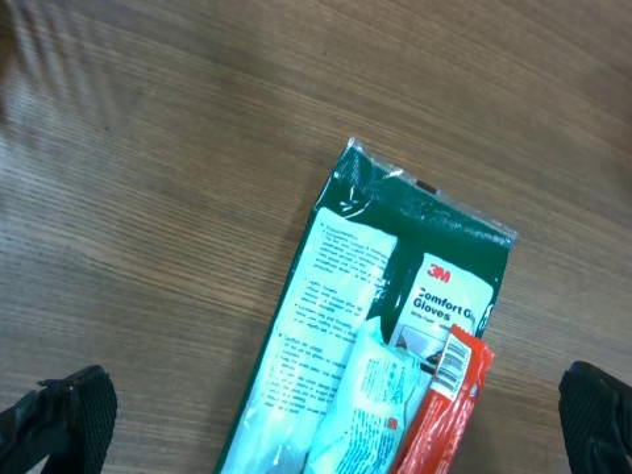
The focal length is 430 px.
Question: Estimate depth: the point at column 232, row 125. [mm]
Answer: 256 millimetres.

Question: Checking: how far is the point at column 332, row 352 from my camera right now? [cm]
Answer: 24.0 centimetres.

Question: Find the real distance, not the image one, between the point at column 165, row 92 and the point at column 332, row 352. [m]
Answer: 0.175 metres.

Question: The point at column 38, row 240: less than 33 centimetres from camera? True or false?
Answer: True.

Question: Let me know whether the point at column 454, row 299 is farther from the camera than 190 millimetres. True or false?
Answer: True.

